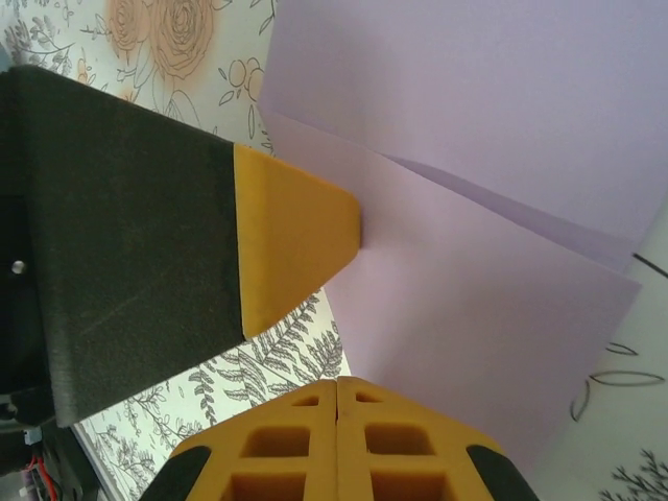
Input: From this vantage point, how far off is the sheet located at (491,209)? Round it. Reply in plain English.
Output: The depth is 3in.
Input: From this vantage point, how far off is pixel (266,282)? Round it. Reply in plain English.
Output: The depth is 3in.
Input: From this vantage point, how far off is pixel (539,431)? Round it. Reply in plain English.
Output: The depth is 3in.
